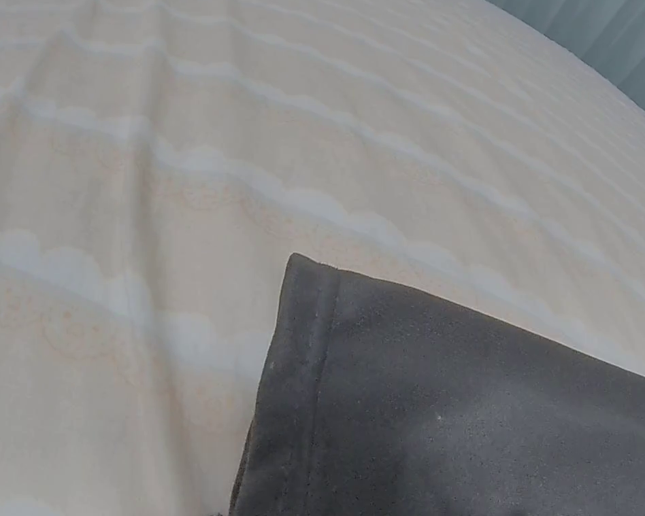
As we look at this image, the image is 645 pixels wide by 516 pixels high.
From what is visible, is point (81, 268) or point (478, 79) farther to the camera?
point (478, 79)

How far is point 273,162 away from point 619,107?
0.895 m

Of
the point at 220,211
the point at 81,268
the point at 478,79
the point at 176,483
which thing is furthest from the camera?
the point at 478,79

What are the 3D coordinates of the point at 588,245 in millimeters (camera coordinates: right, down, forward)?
(178, -18, 204)

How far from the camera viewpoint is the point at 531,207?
0.207 metres

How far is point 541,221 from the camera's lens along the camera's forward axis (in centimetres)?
20.1

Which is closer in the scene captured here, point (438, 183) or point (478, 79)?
point (438, 183)

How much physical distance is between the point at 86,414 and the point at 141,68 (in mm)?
194

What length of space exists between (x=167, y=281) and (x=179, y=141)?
0.255ft

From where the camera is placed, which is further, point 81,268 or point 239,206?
point 239,206

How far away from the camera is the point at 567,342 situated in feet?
0.482

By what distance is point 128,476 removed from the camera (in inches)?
3.07

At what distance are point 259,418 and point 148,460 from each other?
33 millimetres

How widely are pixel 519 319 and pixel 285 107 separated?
0.544 ft

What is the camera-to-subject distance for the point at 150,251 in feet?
0.406

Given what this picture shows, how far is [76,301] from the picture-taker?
0.349 feet

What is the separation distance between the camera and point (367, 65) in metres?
0.269

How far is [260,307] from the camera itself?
4.68 inches

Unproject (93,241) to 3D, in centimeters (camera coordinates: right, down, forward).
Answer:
(-8.3, -1.0, 12.2)

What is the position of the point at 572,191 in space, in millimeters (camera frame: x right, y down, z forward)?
(194, -64, 244)

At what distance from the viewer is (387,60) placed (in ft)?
0.944

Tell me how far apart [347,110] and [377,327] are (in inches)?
5.66

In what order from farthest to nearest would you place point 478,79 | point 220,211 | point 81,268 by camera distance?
point 478,79 > point 220,211 > point 81,268
